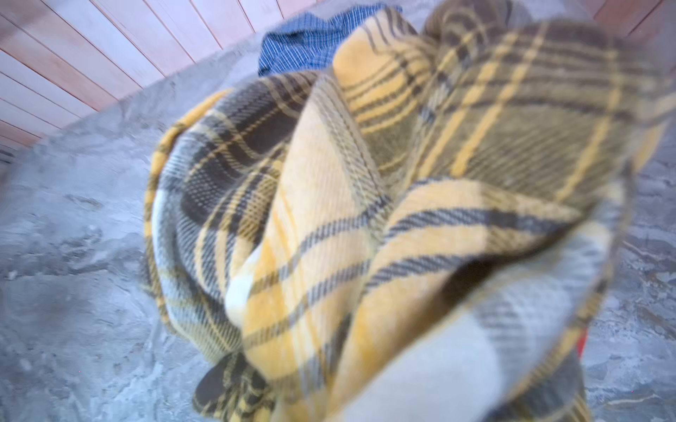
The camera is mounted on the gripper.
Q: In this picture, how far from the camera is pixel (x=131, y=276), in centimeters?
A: 37.7 cm
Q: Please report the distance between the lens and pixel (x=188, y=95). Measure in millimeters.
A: 461 mm
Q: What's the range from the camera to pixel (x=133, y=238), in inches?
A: 15.7 in
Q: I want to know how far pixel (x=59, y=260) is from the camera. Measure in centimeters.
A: 43.3 cm
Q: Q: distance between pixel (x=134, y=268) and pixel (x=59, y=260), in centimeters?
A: 18.8 cm
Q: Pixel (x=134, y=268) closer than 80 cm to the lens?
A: Yes
